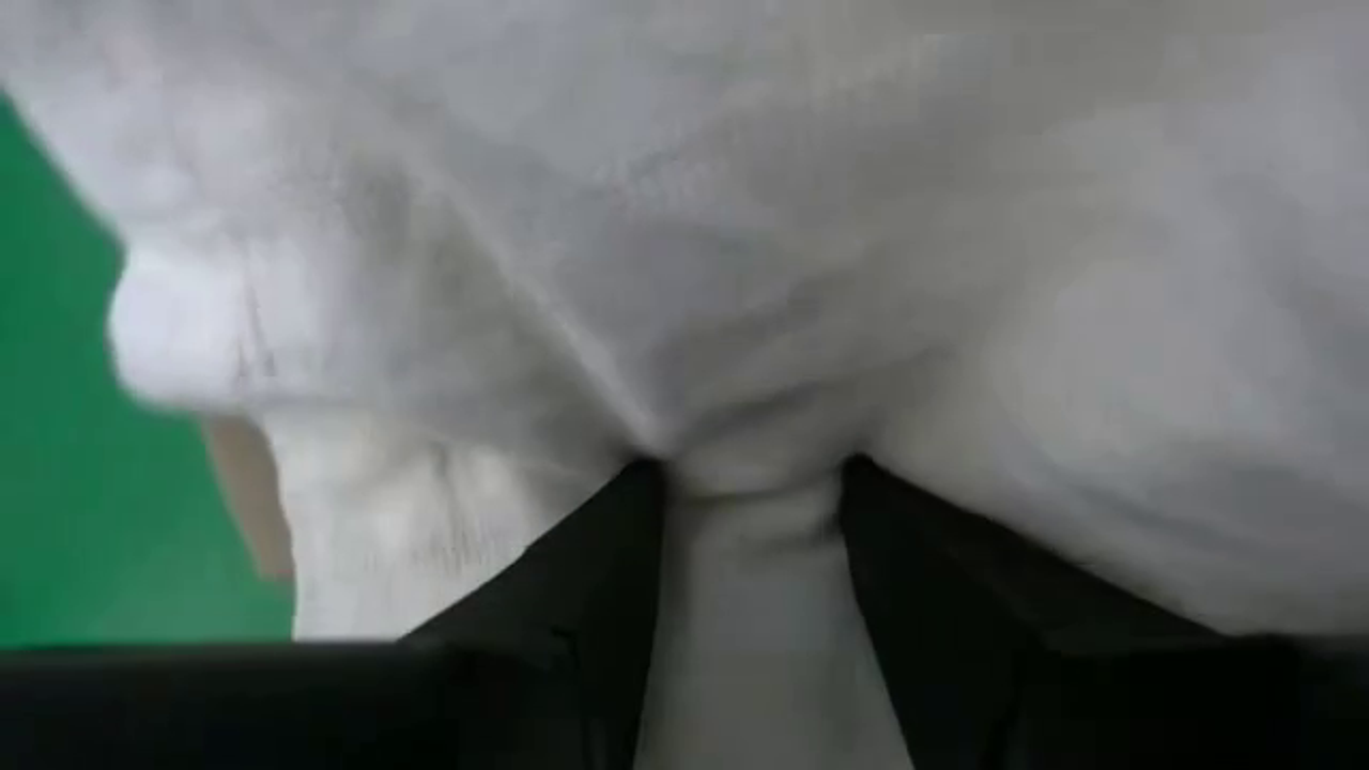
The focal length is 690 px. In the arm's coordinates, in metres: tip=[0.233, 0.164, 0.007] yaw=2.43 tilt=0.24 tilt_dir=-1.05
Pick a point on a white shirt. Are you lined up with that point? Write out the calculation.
White shirt: at (747, 503)
Where the gripper would land: (748, 506)
Gap right in the image ≈ 0.001 m
Gap up in the image ≈ 0.001 m
Image right, in the arm's axes = (cos(yaw), sin(yaw)) = (cos(2.43), sin(2.43)) = (-0.757, 0.653)
Image up, in the arm's axes = (-sin(yaw), cos(yaw)) = (-0.653, -0.757)
Move = gap right × image right + gap up × image up = 0.001 × (-0.757, 0.653) + 0.001 × (-0.653, -0.757) = (-0.001, 0.000) m
Goal = tip + move = (0.233, 0.164) + (-0.001, 0.000) = (0.232, 0.164) m
Distance to move = √((-0.001)² + 0.000²) = 0.001 m
Lined up (within 0.02 m)? 0.001 < 0.02, so yes
